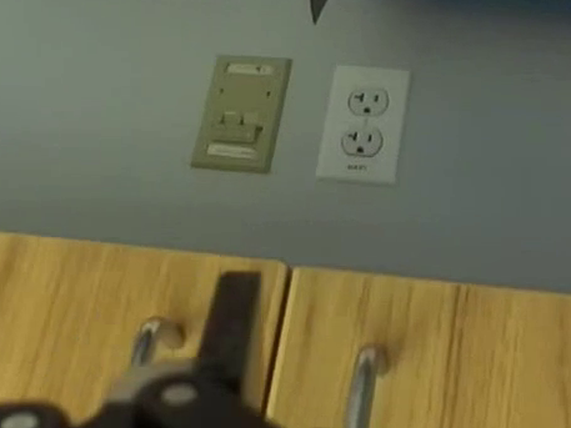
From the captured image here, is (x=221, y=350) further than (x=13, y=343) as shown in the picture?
No

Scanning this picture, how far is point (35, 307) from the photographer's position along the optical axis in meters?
0.36

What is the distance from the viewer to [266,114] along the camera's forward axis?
2.628 ft

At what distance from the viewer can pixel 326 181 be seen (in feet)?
2.52

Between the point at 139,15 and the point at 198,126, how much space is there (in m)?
0.14

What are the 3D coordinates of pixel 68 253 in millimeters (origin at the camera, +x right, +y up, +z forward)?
(-86, -16, 369)

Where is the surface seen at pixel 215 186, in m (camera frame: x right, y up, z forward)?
(-0.059, 0.024, 0.785)

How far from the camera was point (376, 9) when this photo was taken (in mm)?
822

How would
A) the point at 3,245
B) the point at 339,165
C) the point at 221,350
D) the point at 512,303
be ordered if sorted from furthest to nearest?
the point at 339,165
the point at 3,245
the point at 512,303
the point at 221,350

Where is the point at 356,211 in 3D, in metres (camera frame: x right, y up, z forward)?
(0.059, 0.002, 0.751)

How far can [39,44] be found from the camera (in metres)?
0.88

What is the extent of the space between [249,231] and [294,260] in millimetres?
47

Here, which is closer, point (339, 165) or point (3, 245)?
point (3, 245)

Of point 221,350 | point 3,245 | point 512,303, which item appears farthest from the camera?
point 3,245

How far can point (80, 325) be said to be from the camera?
13.98 inches

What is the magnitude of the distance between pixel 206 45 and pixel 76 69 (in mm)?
126

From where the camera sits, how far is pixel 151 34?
86.1 cm

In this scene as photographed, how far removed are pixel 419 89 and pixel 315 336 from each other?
0.48m

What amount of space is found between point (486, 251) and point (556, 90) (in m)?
0.16

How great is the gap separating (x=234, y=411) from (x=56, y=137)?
0.76m

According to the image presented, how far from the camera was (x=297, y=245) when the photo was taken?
75.0 centimetres

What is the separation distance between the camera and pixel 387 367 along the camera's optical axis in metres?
0.33

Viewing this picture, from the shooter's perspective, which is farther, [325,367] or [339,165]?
[339,165]
